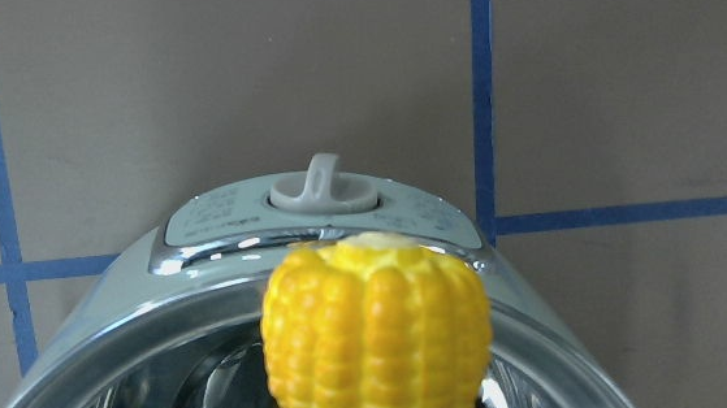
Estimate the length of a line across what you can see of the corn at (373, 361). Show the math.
Real span ≈ 4.5 cm
Edges: (265, 361), (488, 361)
Apparent span = 488 - 265 = 223 px
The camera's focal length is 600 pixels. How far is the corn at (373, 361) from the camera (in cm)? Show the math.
Distance from the camera = focal length · real span / apparent span = 600 · 4.5 / 223 = 12.1 cm
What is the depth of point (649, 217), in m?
0.312
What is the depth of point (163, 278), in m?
0.183
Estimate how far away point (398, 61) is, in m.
0.292
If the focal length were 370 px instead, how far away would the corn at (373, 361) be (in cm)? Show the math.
Distance from the camera = focal length · real span / apparent span = 370 · 4.5 / 223 = 7.5 cm
